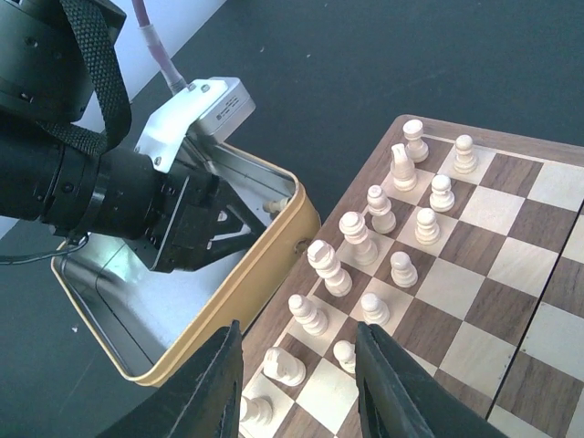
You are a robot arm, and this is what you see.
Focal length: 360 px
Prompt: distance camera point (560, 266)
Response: Roughly 199 millimeters.

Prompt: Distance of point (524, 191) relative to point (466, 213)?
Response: Roughly 38 millimeters.

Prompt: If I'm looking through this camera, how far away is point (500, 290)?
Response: Roughly 204 millimeters.

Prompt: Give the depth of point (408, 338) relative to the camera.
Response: Roughly 209 millimeters.

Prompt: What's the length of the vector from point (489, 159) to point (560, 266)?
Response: Roughly 88 millimeters.

